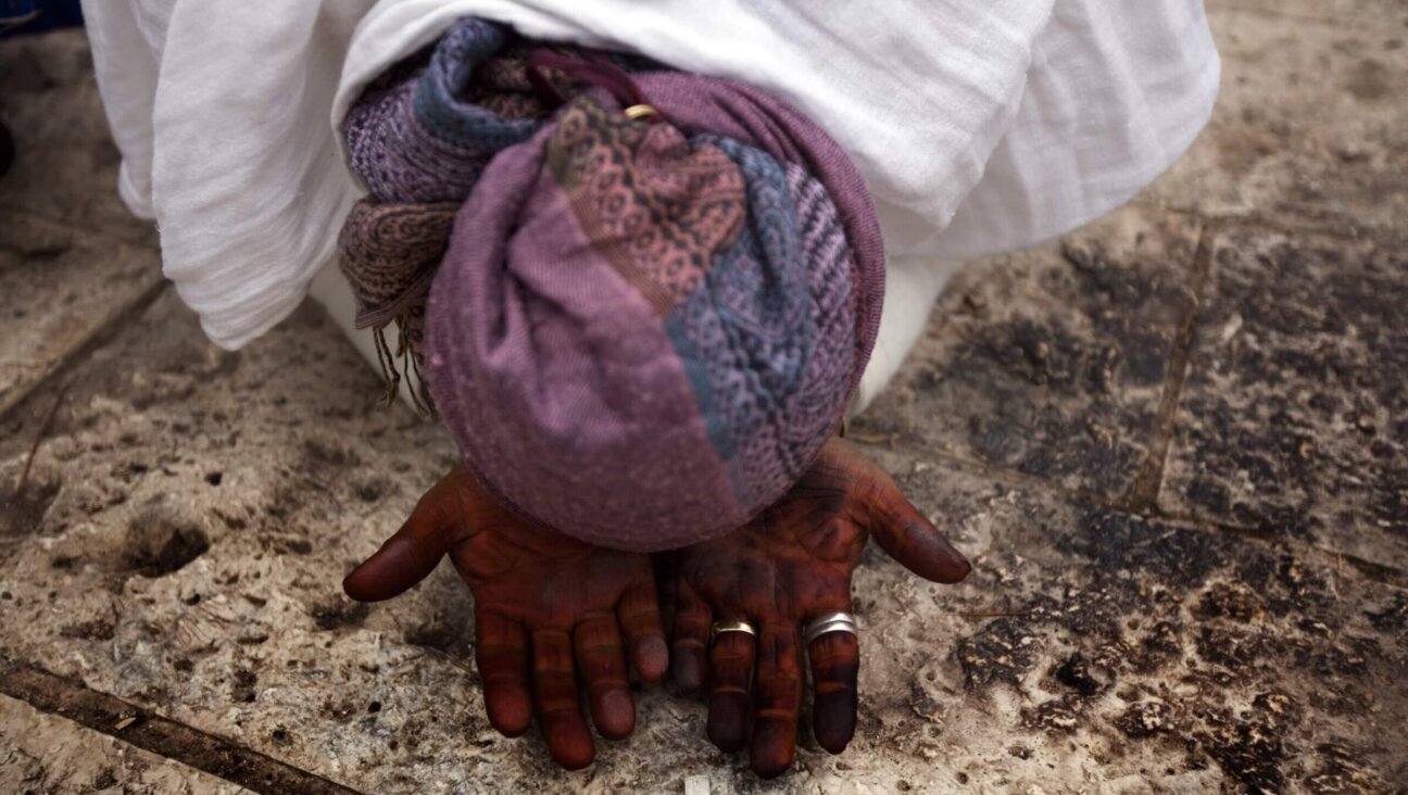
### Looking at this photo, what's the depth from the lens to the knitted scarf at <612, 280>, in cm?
72.9cm

